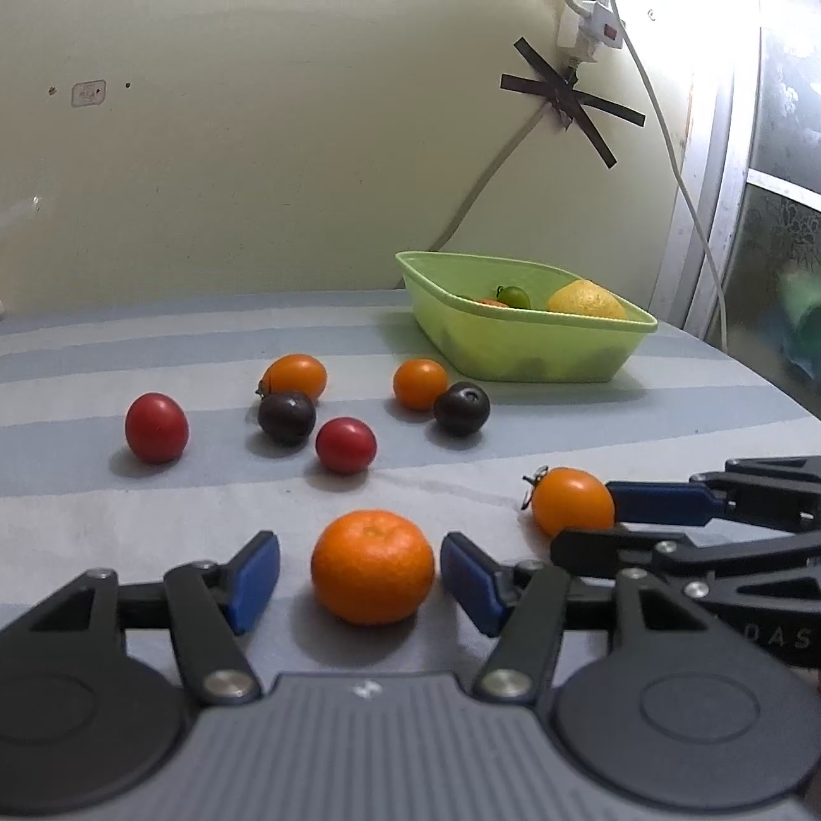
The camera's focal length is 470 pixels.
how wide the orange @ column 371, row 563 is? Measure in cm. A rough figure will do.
About 4 centimetres.
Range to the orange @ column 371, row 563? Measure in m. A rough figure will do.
About 0.13 metres.
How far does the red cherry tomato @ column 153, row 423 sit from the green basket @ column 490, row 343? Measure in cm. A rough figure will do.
About 20 centimetres.
